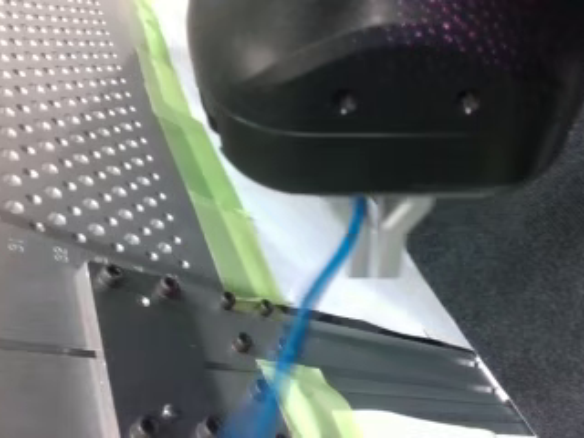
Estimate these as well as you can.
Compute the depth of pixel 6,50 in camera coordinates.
approx. 37.1 centimetres
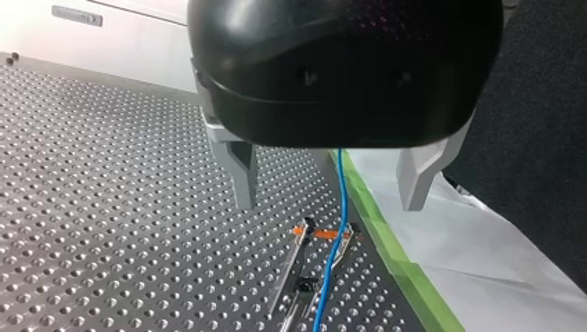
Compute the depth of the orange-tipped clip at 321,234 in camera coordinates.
approx. 21.8 centimetres
